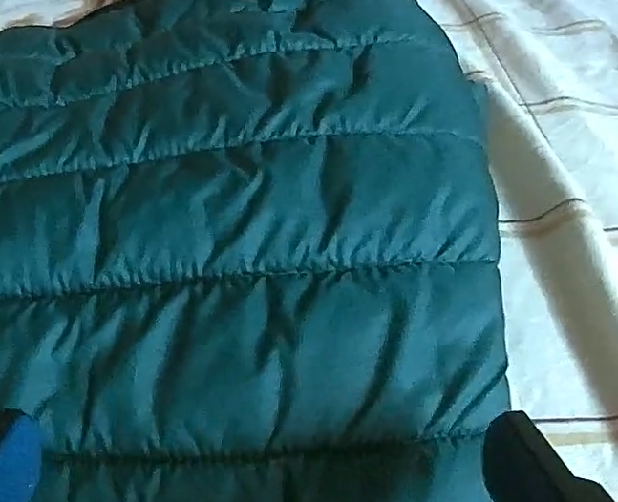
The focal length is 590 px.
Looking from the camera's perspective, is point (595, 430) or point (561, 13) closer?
point (595, 430)

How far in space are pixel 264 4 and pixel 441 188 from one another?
122 mm

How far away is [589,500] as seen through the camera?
0.080 m

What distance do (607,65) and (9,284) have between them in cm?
36.3

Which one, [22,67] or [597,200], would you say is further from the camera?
[597,200]

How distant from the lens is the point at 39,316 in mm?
144

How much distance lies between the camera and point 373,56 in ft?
0.650

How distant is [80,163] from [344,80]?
89 millimetres

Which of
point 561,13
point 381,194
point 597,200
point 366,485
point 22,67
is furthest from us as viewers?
point 561,13

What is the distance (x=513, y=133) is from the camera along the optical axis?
0.278 metres

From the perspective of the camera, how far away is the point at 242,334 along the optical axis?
0.143 meters

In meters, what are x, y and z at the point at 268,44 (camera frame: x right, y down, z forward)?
(-0.013, -0.074, 0.202)

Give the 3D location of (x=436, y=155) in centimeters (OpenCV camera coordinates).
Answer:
(3.9, -2.9, 17.4)

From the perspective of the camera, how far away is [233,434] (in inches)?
5.21

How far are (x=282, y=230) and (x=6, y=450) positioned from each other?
0.090m

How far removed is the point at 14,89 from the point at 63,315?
11.2cm

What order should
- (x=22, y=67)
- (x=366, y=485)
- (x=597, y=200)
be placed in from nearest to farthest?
(x=366, y=485) → (x=22, y=67) → (x=597, y=200)

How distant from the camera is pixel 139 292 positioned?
0.487 feet

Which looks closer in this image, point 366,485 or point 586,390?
point 366,485

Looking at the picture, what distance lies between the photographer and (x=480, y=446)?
5.28 inches

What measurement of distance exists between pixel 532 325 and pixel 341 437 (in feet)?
0.391

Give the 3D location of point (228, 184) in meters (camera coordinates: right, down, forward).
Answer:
(-0.022, -0.019, 0.163)

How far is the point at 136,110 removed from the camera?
0.185 meters
